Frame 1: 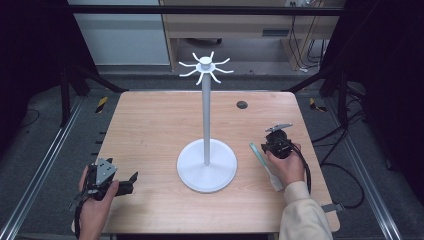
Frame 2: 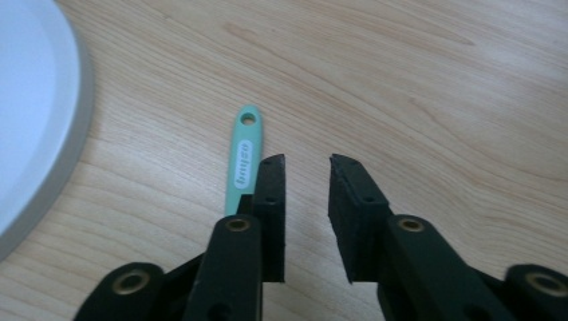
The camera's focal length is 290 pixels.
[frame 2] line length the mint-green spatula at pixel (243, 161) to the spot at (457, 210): 0.107 meters.
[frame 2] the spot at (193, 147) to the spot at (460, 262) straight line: 0.124 meters.
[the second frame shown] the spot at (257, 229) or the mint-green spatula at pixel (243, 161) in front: The spot at (257, 229).
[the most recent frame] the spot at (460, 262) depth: 0.057 meters.
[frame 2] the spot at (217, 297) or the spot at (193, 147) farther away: The spot at (193, 147).
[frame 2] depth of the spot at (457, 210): 0.142 meters.
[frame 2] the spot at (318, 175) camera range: 0.145 meters.
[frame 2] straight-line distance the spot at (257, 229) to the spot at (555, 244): 0.155 meters.
